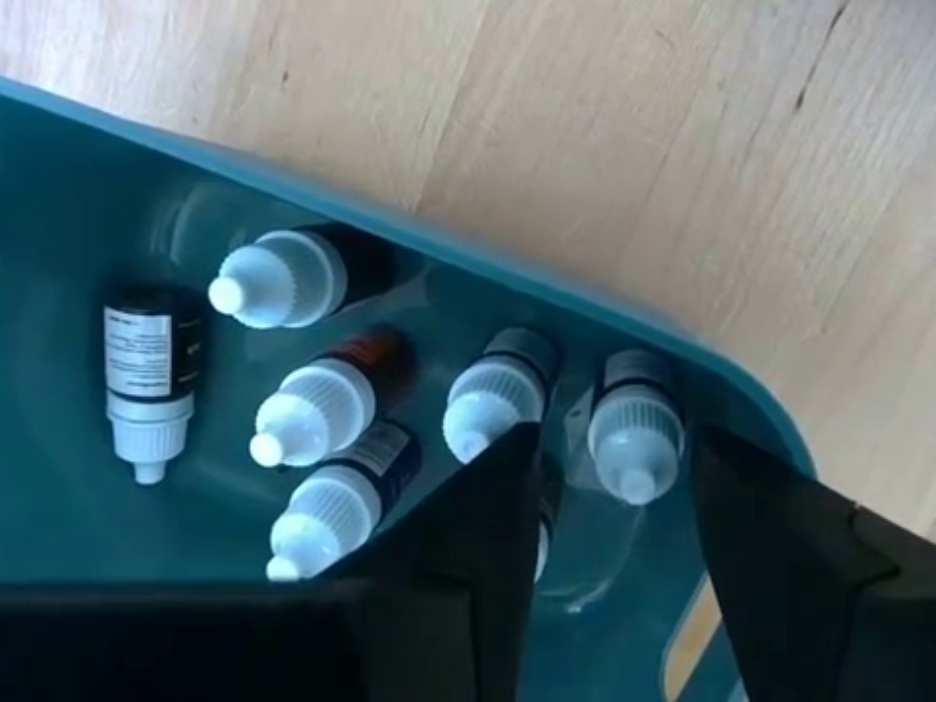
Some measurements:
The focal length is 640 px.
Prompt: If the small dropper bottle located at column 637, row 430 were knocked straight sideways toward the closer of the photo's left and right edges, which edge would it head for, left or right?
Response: Right.

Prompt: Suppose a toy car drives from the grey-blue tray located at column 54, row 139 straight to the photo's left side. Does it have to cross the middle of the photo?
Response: No.

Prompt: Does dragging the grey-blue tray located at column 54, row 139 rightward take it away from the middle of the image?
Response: No.

